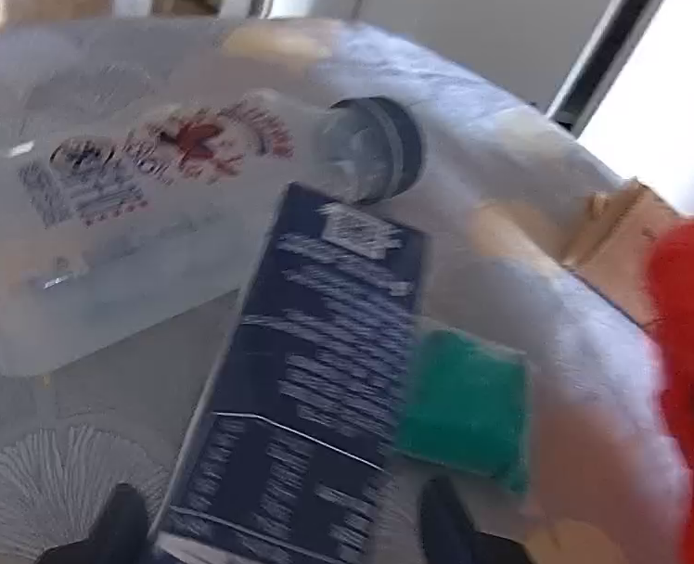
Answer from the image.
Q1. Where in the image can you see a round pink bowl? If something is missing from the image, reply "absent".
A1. absent

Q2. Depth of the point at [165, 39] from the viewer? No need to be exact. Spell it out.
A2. Twenty-six centimetres

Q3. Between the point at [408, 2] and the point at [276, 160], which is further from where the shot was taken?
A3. The point at [408, 2]

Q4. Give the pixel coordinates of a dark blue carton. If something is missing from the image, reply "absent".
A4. [289, 424]

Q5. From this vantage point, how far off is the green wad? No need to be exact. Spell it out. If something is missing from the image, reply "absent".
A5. Fifteen centimetres

